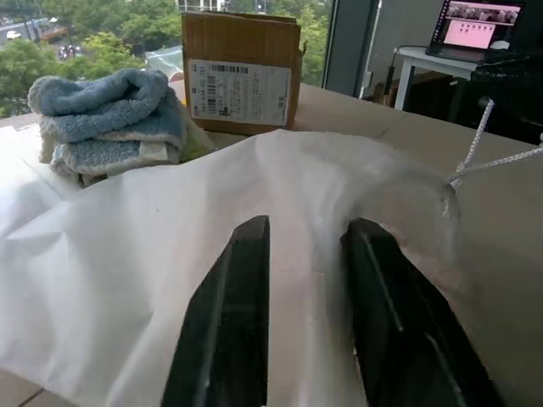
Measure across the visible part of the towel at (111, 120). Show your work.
Real size ≈ 12.9 cm
Edges: (42, 135), (181, 106)
Size in the image = √((181 - 42)² + (135 - 106)²) = 142 px
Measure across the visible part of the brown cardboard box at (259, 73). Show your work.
Real size ≈ 13.8 cm
Edges: (184, 73), (300, 73)
Size in the image = 300 - 184 = 116 px
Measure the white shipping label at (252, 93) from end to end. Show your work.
Real size ≈ 12.1 cm
Edges: (190, 88), (289, 96)
Size in the image = √((289 - 190)² + (96 - 88)²) = 99 px
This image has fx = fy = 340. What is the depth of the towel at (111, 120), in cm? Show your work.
Distance from the camera = focal length · real size / size in the image = 340 · 12.9 / 142 = 30.9 cm
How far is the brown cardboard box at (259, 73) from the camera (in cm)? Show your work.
Distance from the camera = focal length · real size / size in the image = 340 · 13.8 / 116 = 40.4 cm
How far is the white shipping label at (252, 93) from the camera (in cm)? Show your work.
Distance from the camera = focal length · real size / size in the image = 340 · 12.1 / 99 = 41.6 cm
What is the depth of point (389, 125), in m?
0.51
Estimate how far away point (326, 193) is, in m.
0.10
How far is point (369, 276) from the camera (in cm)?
7.0
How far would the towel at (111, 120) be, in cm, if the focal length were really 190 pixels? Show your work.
Distance from the camera = focal length · real size / size in the image = 190 · 12.9 / 142 = 17.3 cm
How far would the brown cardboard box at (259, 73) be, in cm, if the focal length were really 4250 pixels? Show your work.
Distance from the camera = focal length · real size / size in the image = 4250 · 13.8 / 116 = 505.6 cm
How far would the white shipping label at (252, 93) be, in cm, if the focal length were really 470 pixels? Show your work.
Distance from the camera = focal length · real size / size in the image = 470 · 12.1 / 99 = 57.4 cm
